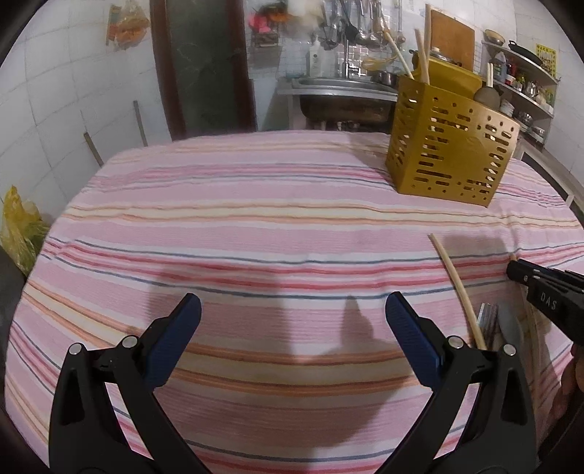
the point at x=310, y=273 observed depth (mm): 160
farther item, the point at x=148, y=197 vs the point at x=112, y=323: point at x=148, y=197
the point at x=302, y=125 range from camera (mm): 1028
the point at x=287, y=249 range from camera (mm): 176
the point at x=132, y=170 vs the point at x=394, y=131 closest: point at x=394, y=131
